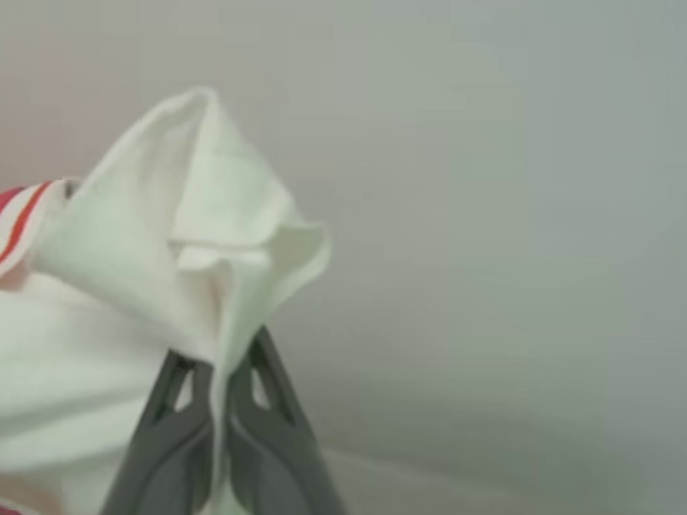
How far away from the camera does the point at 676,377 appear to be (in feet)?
1.414

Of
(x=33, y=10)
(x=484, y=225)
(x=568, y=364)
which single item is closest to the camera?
(x=33, y=10)

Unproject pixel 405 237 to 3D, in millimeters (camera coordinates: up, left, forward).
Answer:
(11, -34, 364)

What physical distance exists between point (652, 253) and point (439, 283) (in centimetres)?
11.3

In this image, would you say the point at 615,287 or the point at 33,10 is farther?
the point at 615,287

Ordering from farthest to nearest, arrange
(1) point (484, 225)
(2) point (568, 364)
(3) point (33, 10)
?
(2) point (568, 364) > (1) point (484, 225) > (3) point (33, 10)

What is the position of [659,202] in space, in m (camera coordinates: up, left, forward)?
(0.028, -0.161, 0.347)

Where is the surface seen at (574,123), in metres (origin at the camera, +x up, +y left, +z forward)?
(0.064, -0.109, 0.320)

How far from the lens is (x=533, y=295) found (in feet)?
1.281

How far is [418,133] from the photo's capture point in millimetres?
323

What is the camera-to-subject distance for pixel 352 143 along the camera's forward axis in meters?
0.327

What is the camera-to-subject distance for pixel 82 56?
295 mm

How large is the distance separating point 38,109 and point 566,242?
12.06 inches

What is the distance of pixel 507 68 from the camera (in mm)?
302

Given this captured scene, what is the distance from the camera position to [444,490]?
0.270 metres

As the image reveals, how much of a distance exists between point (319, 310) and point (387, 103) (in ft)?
0.484

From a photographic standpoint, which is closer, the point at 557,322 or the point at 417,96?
the point at 417,96

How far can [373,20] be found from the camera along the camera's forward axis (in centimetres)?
28.8

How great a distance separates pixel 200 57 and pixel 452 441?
0.303 meters

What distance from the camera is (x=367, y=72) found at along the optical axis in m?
0.304

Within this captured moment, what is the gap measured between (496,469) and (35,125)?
38.0 centimetres

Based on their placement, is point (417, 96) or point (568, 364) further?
point (568, 364)

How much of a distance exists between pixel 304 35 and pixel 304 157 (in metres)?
0.065
